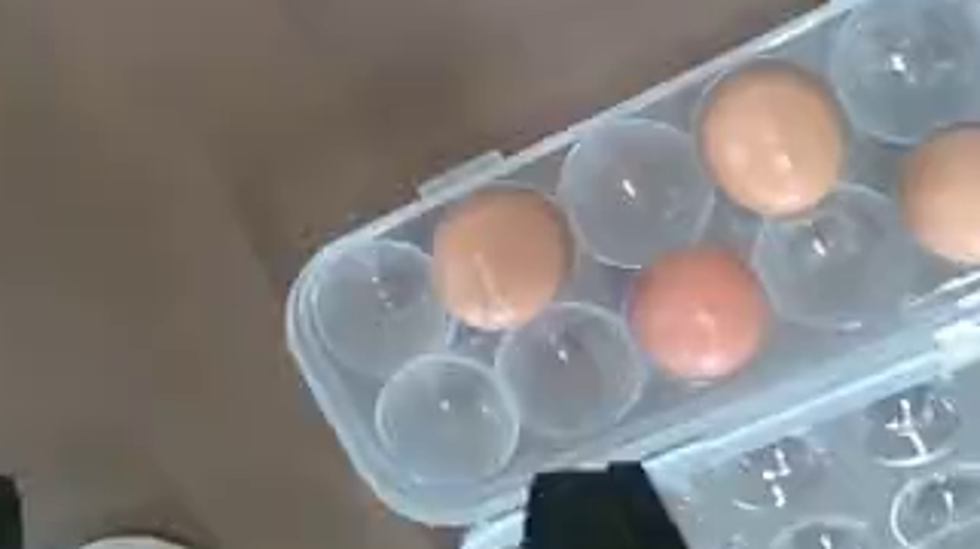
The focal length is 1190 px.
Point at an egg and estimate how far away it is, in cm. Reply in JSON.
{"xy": [975, 190], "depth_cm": 35.6}
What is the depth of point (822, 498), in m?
0.42
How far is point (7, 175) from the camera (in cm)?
45.1
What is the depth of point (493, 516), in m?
0.42
